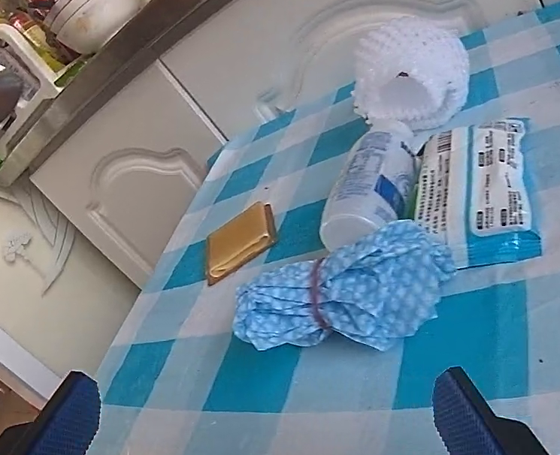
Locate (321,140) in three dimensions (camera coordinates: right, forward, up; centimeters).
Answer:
(3.8, 41.5, 8.0)

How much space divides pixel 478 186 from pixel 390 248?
0.065 metres

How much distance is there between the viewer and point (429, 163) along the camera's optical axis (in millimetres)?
249

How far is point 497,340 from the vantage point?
0.545 feet

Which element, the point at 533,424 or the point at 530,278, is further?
the point at 530,278

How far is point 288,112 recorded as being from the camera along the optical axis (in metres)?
0.528

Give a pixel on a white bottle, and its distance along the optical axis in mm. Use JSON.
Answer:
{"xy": [366, 187], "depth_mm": 233}

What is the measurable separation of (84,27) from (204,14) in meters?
0.183

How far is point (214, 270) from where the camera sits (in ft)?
1.098

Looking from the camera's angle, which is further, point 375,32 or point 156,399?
point 375,32

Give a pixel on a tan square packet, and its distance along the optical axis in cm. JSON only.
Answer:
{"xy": [242, 243], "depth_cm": 33.6}

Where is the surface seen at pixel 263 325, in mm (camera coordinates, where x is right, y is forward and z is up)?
(-8, 212, -45)

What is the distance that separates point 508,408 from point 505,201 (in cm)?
10.0

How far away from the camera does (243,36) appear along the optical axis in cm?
48.2

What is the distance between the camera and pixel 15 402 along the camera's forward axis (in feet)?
6.895

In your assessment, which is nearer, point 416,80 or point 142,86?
point 416,80

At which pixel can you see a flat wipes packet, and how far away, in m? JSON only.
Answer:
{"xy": [485, 191], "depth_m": 0.211}

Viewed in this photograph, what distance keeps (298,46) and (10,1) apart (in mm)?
552

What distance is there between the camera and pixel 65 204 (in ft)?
2.553

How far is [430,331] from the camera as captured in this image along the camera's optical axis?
0.190m

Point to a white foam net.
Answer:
[410, 74]
